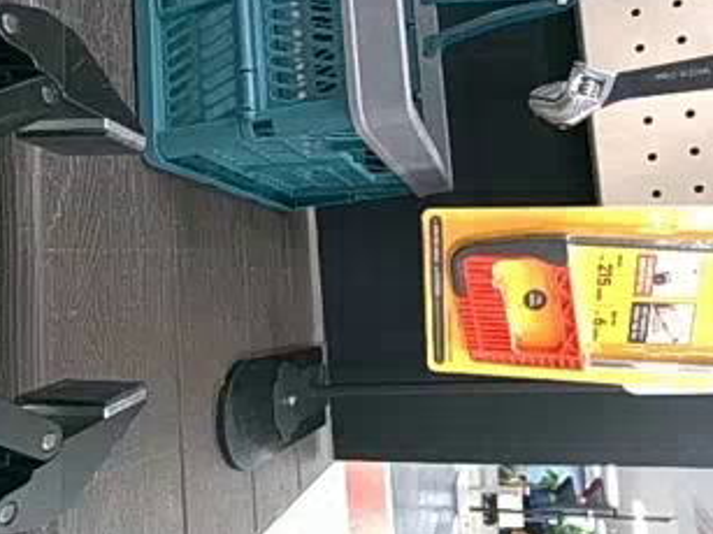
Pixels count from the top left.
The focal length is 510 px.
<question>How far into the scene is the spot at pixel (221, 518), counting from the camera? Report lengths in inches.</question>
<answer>About 12.5 inches.</answer>
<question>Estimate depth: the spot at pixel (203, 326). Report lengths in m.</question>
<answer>About 0.320 meters.</answer>
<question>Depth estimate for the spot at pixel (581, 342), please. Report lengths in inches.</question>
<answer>About 11.8 inches.</answer>
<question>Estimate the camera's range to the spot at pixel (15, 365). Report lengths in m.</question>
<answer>About 0.203 meters.</answer>
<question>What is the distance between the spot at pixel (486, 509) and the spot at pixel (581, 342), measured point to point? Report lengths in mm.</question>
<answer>About 3396 millimeters.</answer>
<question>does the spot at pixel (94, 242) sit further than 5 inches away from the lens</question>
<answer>Yes.</answer>
